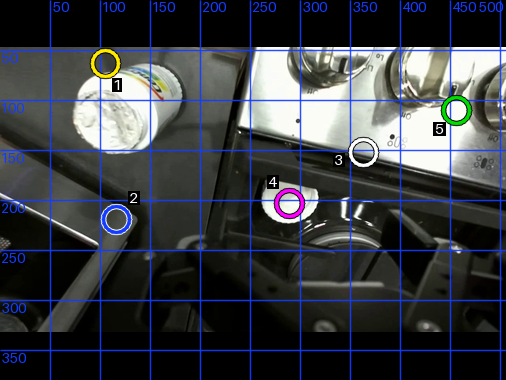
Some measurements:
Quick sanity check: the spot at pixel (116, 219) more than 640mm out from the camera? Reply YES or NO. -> NO
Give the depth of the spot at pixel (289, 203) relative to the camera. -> The depth is 259mm.
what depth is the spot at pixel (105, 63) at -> I'd estimate 261mm.
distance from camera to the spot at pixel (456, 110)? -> Estimated at 213mm.
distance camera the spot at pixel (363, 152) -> Depth: 214mm.
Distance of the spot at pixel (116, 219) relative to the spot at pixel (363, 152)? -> Best guess: 239mm.
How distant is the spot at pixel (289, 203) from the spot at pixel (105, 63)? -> About 208mm apart.
